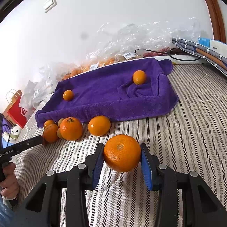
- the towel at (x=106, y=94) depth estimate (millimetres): 254
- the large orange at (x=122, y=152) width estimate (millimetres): 37
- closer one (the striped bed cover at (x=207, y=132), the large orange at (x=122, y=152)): large orange
